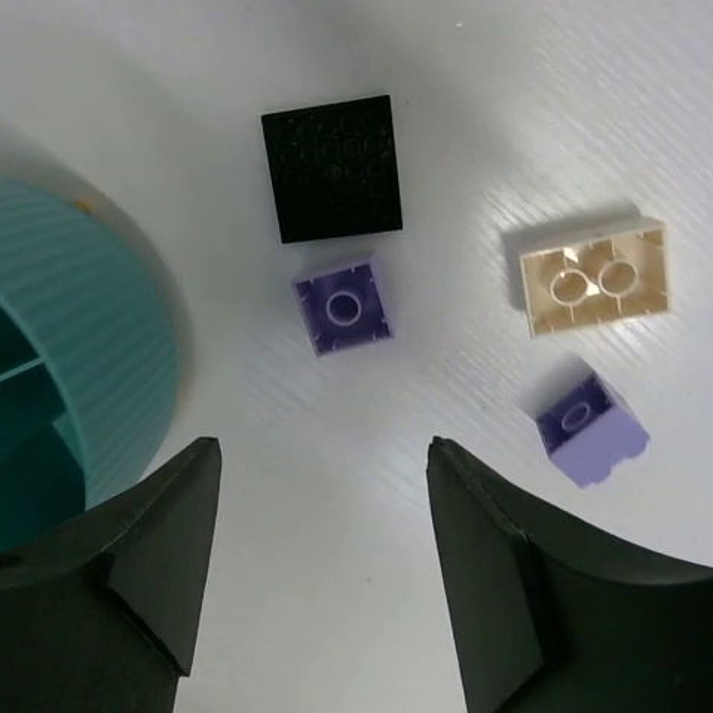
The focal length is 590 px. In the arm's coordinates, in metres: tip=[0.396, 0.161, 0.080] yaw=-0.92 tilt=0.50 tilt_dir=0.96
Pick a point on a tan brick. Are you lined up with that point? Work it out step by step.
Tan brick: pixel (590, 277)
Going straight down, the gripper lands at: (357, 344)
Error right in the picture: about 0.081 m
Error up in the picture: about 0.029 m
Picture right, in the arm's axes = (cos(yaw), sin(yaw)) = (cos(-0.92), sin(-0.92)) = (0.606, -0.796)
Picture up, in the arm's axes = (-sin(yaw), cos(yaw)) = (0.796, 0.606)
Move = error right * picture right + error up * picture up = 0.081 * (0.606, -0.796) + 0.029 * (0.796, 0.606) = (0.072, -0.047) m
New position = tip + move = (0.396, 0.161) + (0.072, -0.047) = (0.468, 0.114) m
Length of the move = sqrt(0.072^2 + (-0.047)^2) = 0.086 m
Lined up (within 0.02 m)? 0.086 >= 0.02, so no
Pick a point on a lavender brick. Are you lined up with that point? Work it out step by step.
Lavender brick: pixel (583, 428)
Going straight down, the gripper lands at: (357, 344)
Error right in the picture: about 0.085 m
Error up in the picture: about -0.027 m
Picture right, in the arm's axes = (cos(yaw), sin(yaw)) = (cos(-0.92), sin(-0.92)) = (0.606, -0.796)
Picture up, in the arm's axes = (-sin(yaw), cos(yaw)) = (0.796, 0.606)
Move = error right * picture right + error up * picture up = 0.085 * (0.606, -0.796) + (-0.027) * (0.796, 0.606) = (0.030, -0.084) m
New position = tip + move = (0.396, 0.161) + (0.030, -0.084) = (0.426, 0.077) m
Length of the move = sqrt(0.030^2 + (-0.084)^2) = 0.089 m
Lined up (within 0.02 m)? 0.089 >= 0.02, so no
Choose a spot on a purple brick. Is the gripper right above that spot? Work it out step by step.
Purple brick: pixel (345, 308)
Going straight down, the gripper lands at: (357, 344)
Error right in the picture: about -0.005 m
Error up in the picture: about 0.014 m
Picture right, in the arm's axes = (cos(yaw), sin(yaw)) = (cos(-0.92), sin(-0.92)) = (0.606, -0.796)
Picture up, in the arm's axes = (-sin(yaw), cos(yaw)) = (0.796, 0.606)
Move = error right * picture right + error up * picture up = -0.005 * (0.606, -0.796) + 0.014 * (0.796, 0.606) = (0.008, 0.012) m
New position = tip + move = (0.396, 0.161) + (0.008, 0.012) = (0.404, 0.173) m
Length of the move = sqrt(0.008^2 + 0.012^2) = 0.014 m
Lined up (within 0.02 m)? 0.014 < 0.02, so yes
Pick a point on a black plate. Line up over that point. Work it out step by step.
Black plate: pixel (333, 167)
Going straight down, the gripper lands at: (357, 344)
Error right in the picture: about -0.012 m
Error up in the picture: about 0.063 m
Picture right, in the arm's axes = (cos(yaw), sin(yaw)) = (cos(-0.92), sin(-0.92)) = (0.606, -0.796)
Picture up, in the arm's axes = (-sin(yaw), cos(yaw)) = (0.796, 0.606)
Move = error right * picture right + error up * picture up = -0.012 * (0.606, -0.796) + 0.063 * (0.796, 0.606) = (0.043, 0.048) m
New position = tip + move = (0.396, 0.161) + (0.043, 0.048) = (0.439, 0.209) m
Length of the move = sqrt(0.043^2 + 0.048^2) = 0.064 m
Lined up before the move (within 0.02 m)? 0.064 >= 0.02, so no
